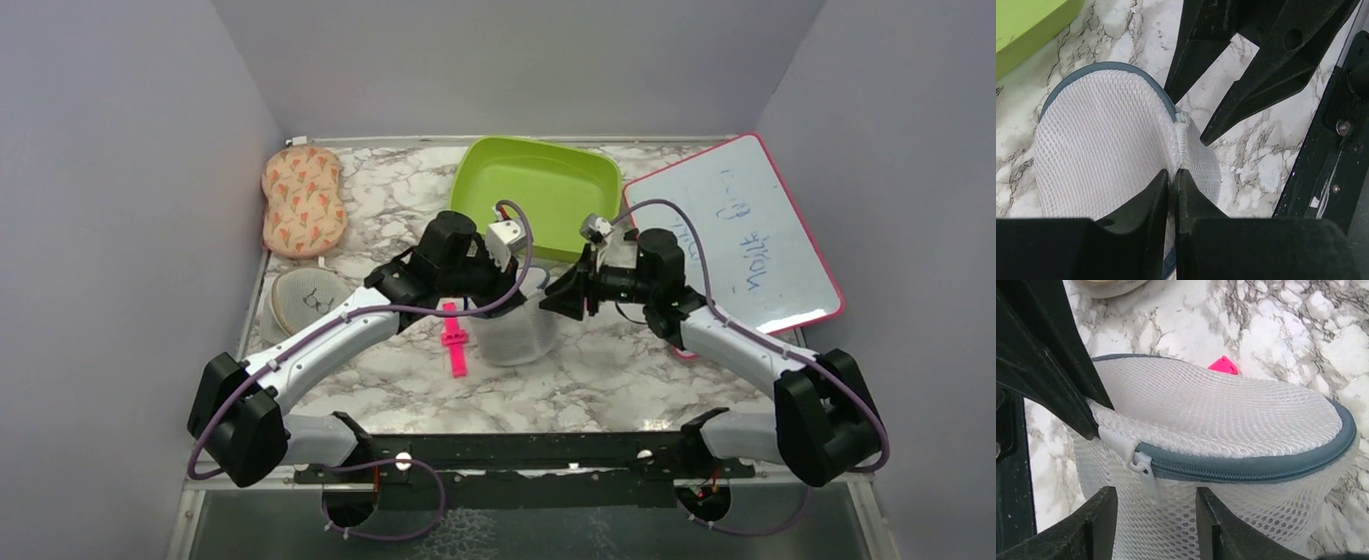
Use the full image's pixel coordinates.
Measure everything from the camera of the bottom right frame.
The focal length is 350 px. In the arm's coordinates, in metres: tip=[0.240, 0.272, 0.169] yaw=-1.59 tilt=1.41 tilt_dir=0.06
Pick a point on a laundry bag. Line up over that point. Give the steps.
Laundry bag: pixel (1213, 415)
Going straight down, the gripper lands at: (1154, 493)
Gap right in the picture ~ 0.023 m
Gap up in the picture ~ 0.049 m
Picture right, in the arm's axes = (cos(yaw), sin(yaw)) = (cos(-1.59), sin(-1.59)) = (-0.019, -1.000)
Picture up, in the arm's axes = (-sin(yaw), cos(yaw)) = (1.000, -0.019)
Move = gap right * picture right + gap up * picture up = 0.023 * (-0.019, -1.000) + 0.049 * (1.000, -0.019) = (0.049, -0.024) m
Goal = tip + move = (0.240, 0.272) + (0.049, -0.024) = (0.289, 0.248) m
Length of the move = sqrt(0.049**2 + (-0.024)**2) = 0.055 m
Lined up to begin with (within 0.02 m)? 0.055 >= 0.02, so no
